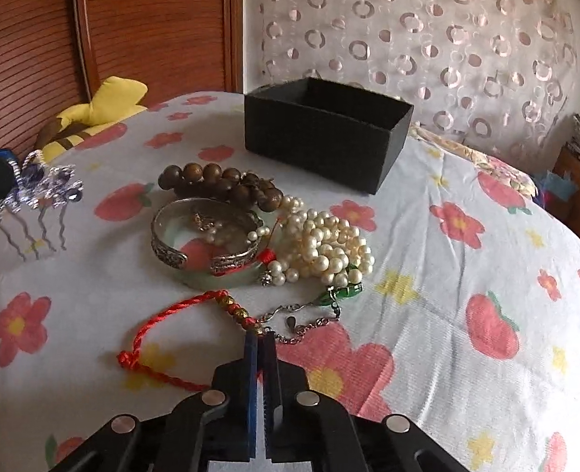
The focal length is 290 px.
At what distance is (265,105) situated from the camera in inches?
8.59

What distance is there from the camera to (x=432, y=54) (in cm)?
144.6

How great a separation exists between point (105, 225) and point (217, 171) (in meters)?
0.092

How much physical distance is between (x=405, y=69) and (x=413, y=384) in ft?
6.727

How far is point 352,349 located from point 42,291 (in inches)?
7.47

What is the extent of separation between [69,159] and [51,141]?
13.85 inches

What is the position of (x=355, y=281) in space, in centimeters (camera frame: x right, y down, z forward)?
(3.4, 2.3, 14.6)

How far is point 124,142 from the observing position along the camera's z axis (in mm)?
286

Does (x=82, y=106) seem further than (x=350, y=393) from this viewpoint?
Yes

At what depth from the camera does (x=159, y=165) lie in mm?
242

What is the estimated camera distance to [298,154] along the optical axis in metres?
0.234

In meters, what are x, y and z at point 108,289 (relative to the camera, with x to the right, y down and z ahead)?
(-0.104, 0.029, 0.140)

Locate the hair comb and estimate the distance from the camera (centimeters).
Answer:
[37,197], 8.6 centimeters

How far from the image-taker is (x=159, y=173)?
23.2cm

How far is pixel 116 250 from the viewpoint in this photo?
0.162 metres

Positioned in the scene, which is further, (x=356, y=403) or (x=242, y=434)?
(x=356, y=403)

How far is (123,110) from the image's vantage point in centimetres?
57.2

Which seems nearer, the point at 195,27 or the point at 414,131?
the point at 195,27

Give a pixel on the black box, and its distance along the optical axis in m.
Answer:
(327, 134), 0.209 m

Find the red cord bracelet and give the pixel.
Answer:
(187, 310)
